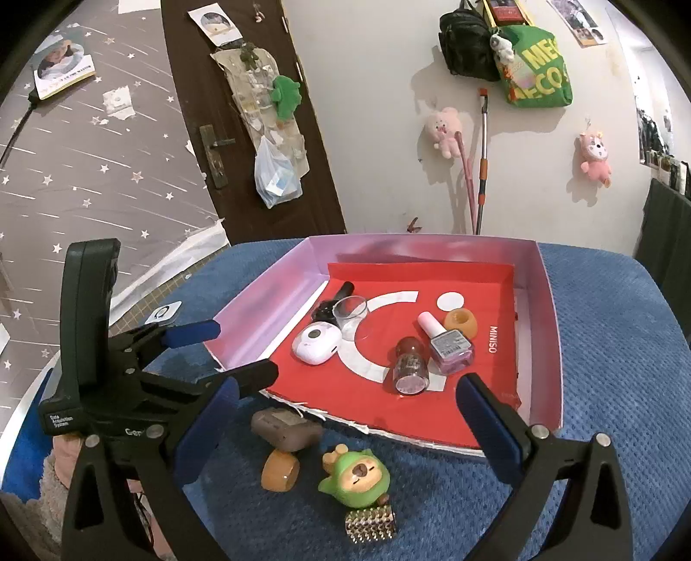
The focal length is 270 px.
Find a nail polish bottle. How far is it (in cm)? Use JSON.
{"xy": [411, 376], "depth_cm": 20.0}
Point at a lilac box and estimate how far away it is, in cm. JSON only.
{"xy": [262, 314], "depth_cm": 32.9}
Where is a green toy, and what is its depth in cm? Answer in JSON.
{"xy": [286, 96], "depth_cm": 89.5}
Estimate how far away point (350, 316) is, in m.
0.31
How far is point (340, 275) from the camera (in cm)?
38.4
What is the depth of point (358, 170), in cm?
135.6
